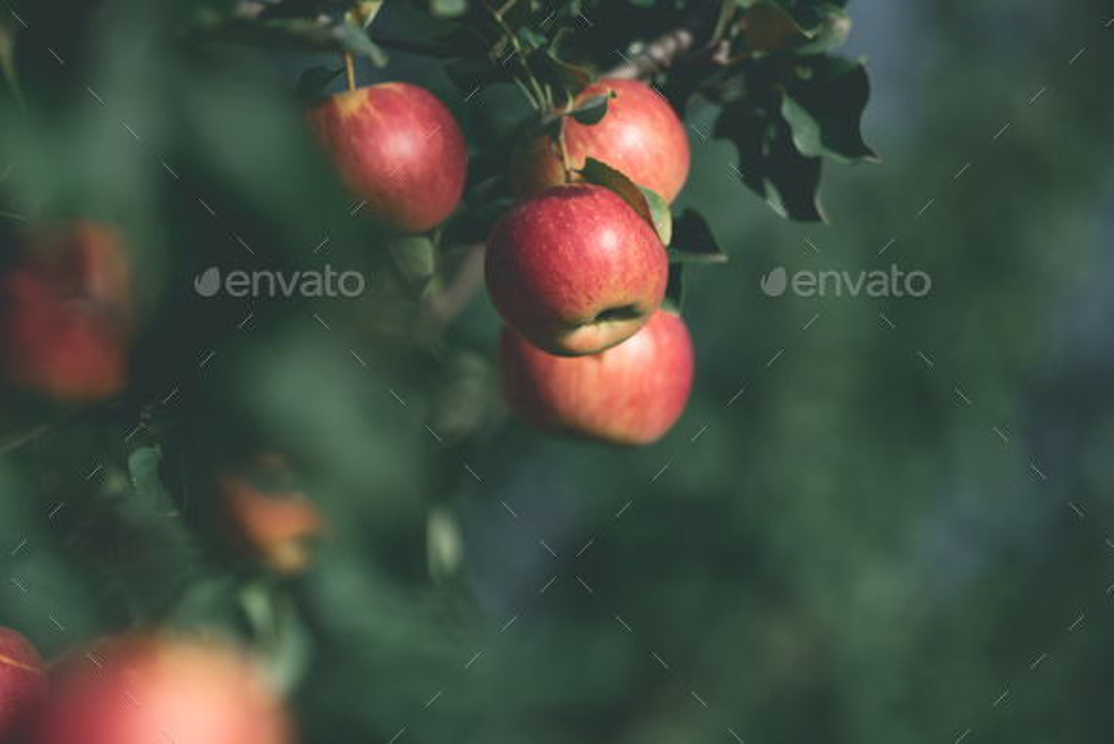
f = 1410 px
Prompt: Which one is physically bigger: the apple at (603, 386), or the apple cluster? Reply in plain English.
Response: Setting the apple at (603, 386) against the apple cluster, the bigger one is the apple cluster.

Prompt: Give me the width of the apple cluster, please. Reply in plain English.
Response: Side to side, the width of the apple cluster is about 7.2 cm.

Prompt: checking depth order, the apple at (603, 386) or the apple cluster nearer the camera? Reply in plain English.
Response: In this photo, of the apple at (603, 386) and the apple cluster, the one closer to the camera is the apple cluster.

